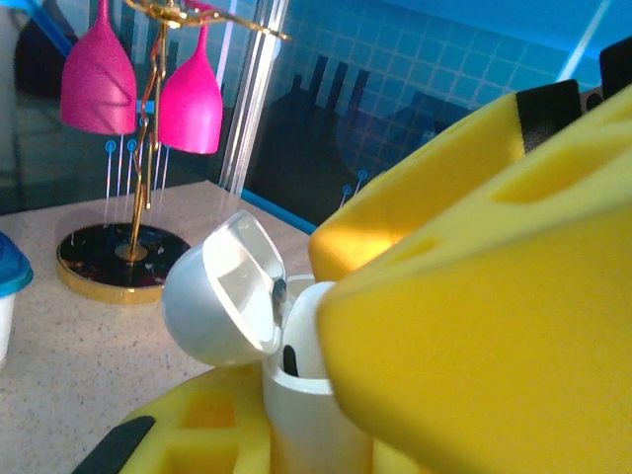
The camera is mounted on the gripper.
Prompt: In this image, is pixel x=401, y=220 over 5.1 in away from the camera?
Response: nope

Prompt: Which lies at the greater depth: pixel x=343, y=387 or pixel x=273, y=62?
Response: Pixel x=273, y=62 sits farther back.

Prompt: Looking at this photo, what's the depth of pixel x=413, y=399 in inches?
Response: 1.3 in or so.

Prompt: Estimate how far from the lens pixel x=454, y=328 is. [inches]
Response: Estimated at 1.2 in.

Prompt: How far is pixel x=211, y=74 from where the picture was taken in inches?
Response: Somewhere near 18.7 in.

